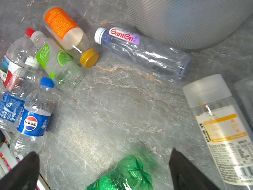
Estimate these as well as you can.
Prompt: How far from the tips of my gripper is the white-labelled bottle near (225, 130)? (in metres) Reply in plain English.
Response: Distance from the fingertips to the white-labelled bottle near (225, 130): 0.192 meters.

